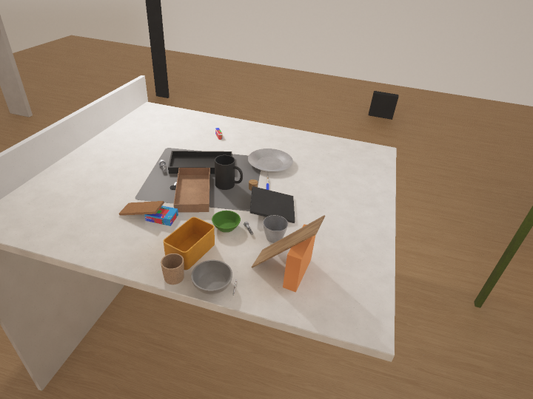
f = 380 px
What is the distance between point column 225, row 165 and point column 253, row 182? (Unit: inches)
5
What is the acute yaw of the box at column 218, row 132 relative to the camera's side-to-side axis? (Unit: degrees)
69
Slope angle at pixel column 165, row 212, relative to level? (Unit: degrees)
0
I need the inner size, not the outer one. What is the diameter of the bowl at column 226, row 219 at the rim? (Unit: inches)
3
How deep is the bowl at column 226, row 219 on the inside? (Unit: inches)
1
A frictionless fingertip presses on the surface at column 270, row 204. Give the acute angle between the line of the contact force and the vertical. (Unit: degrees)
12
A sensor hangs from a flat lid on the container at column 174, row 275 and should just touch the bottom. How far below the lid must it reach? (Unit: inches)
2
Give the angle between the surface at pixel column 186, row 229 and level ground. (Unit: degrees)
90
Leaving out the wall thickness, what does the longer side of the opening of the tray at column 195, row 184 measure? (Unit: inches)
9
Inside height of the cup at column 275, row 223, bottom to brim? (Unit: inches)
2
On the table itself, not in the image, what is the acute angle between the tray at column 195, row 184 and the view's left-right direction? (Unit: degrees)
84
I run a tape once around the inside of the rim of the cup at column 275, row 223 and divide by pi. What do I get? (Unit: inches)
3
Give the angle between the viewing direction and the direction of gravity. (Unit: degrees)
54
